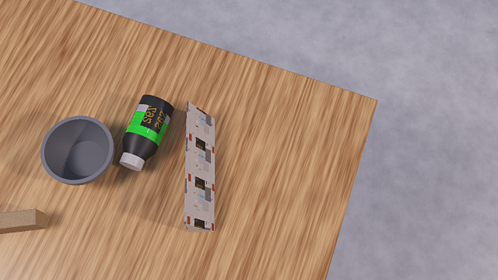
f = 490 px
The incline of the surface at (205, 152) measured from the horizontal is 63°.
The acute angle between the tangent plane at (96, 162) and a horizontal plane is 0°.
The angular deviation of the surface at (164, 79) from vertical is 90°.
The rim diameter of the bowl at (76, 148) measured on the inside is 81 millimetres.
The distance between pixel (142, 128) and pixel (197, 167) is 88 millimetres.
